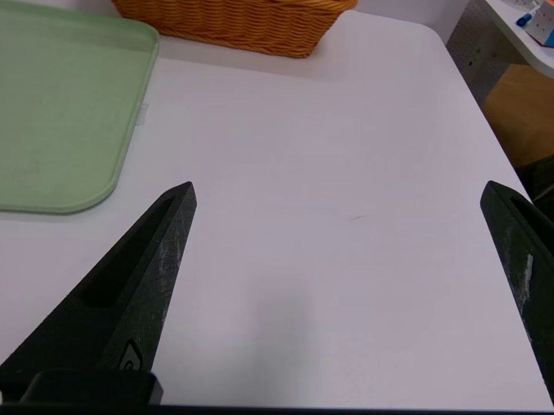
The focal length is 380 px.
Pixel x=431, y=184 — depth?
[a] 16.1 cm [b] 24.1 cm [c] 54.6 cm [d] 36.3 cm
[d]
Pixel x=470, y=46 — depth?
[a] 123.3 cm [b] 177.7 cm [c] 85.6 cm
[c]
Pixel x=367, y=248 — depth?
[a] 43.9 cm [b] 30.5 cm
[b]
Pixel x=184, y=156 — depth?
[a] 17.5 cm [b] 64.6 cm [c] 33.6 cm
[c]
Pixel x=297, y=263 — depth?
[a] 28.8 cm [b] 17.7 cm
[a]
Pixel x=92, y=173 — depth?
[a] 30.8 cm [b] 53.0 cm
[a]
